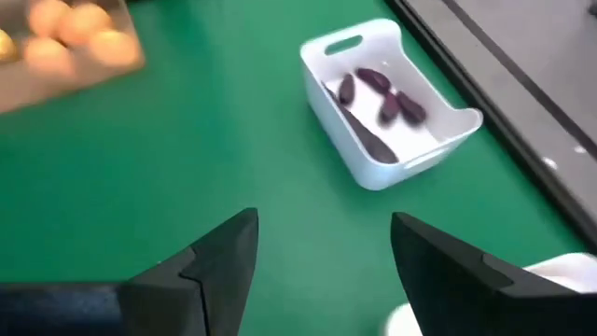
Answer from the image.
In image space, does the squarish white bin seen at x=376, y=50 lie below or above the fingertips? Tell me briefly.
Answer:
The squarish white bin seen at x=376, y=50 appears above the fingertips in the frame.
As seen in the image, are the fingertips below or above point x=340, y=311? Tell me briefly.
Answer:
In the image, the fingertips are above point x=340, y=311.
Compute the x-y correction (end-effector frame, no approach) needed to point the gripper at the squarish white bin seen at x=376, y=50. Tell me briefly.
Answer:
Approximately 3.8 inches right and 2.5 inches up.
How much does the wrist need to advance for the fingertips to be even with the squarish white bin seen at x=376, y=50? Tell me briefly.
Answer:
About 14.0 inches along the axis.
